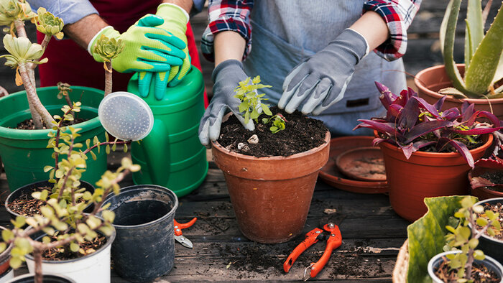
In terms of distance to the camera, between the terracotta flower pot at (271,190) and the terracotta saucer at (342,178) the larger belongs to the terracotta saucer.
The real-world distance between the gray gardening glove at (223,100) and the terracotta saucer at (342,178) is approximately one foot.
